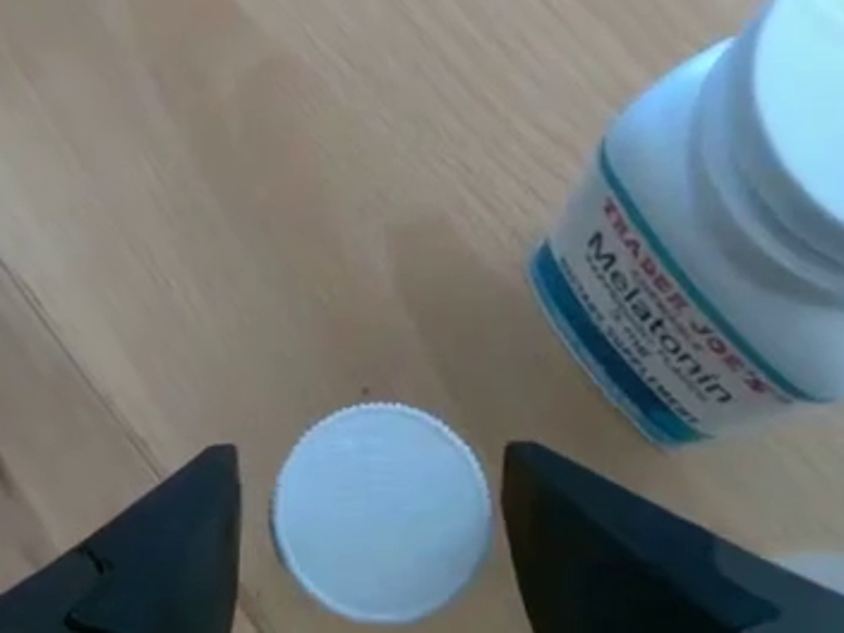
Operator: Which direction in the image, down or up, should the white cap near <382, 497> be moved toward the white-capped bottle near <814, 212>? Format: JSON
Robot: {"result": "up"}
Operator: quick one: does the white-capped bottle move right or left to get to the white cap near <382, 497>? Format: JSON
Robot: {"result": "left"}
